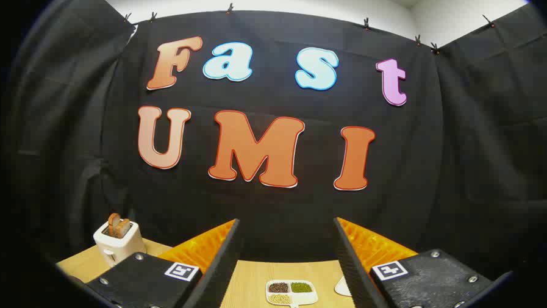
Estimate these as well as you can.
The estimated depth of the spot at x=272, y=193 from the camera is 30.8 in.
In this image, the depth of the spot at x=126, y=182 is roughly 32.1 in.
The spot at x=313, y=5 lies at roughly 39.3 in from the camera.
